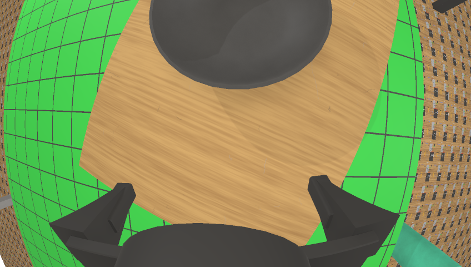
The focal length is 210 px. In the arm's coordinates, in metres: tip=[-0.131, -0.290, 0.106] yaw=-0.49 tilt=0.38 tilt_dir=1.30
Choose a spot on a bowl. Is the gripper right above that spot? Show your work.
Bowl: at (239, 38)
Going straight down, the gripper lands at: (234, 156)
Error right in the image ≈ 0.010 m
Error up in the image ≈ 0.117 m
Image right, in the arm's axes = (cos(yaw), sin(yaw)) = (cos(-0.49), sin(-0.49)) = (0.882, -0.471)
Image up, in the arm's axes = (-sin(yaw), cos(yaw)) = (0.471, 0.882)
Move = error right × image right + error up × image up = 0.010 × (0.882, -0.471) + 0.117 × (0.471, 0.882) = (0.064, 0.098) m
Target = tip + move = (-0.131, -0.290) + (0.064, 0.098) = (-0.067, -0.192) m
Distance to move = √(0.064² + 0.098²) = 0.117 m
Lined up (within 0.02 m)? 0.117 ≥ 0.02, so no
